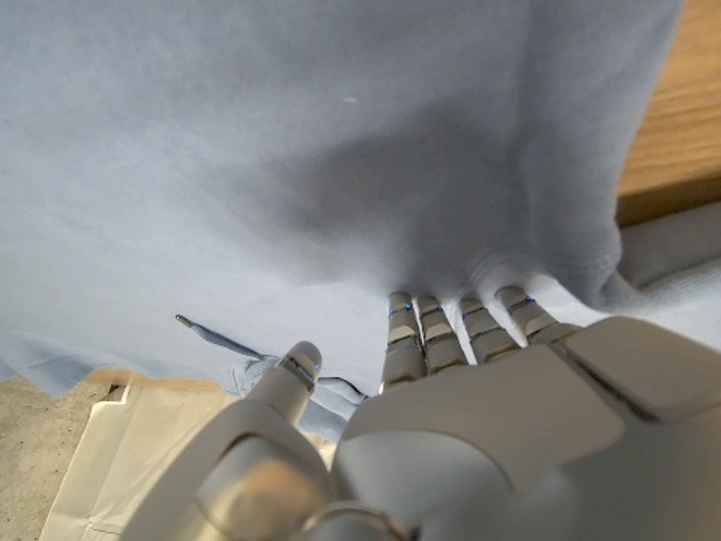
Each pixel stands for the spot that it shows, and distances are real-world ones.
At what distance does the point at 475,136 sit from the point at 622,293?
0.064 metres

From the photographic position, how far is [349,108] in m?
0.084

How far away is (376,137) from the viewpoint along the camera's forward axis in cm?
8.9

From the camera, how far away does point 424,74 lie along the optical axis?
7.4 centimetres

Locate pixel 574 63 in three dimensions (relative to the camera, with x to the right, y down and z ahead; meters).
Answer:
(0.043, -0.038, 0.064)

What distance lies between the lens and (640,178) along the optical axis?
0.084 meters

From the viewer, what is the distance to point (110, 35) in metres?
0.085

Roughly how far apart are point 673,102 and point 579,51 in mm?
29

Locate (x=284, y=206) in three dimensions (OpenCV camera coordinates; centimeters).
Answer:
(-2.5, -2.0, 11.8)

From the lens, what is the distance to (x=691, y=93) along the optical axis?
0.068 metres

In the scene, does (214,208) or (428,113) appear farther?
(214,208)

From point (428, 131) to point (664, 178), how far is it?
66 millimetres

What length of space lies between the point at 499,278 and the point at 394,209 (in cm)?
4.6

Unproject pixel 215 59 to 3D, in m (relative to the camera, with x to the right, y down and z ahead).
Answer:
(-0.033, -0.045, 0.083)

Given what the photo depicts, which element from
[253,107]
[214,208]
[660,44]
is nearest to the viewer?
[660,44]

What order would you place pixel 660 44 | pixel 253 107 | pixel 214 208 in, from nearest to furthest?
1. pixel 660 44
2. pixel 253 107
3. pixel 214 208

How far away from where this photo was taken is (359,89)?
0.263 ft

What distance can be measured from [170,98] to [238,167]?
0.073 feet

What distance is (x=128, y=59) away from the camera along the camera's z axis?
0.089 meters

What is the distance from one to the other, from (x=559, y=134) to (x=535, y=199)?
0.064 ft

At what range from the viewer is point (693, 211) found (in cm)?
8.7

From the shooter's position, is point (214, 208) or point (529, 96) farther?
point (214, 208)

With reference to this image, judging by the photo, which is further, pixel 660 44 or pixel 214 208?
pixel 214 208
